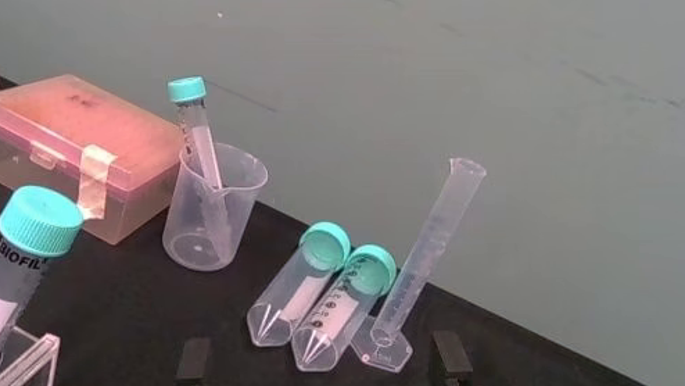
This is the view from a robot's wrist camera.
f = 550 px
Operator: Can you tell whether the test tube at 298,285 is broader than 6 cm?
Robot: no
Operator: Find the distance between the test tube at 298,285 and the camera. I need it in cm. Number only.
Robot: 34.6
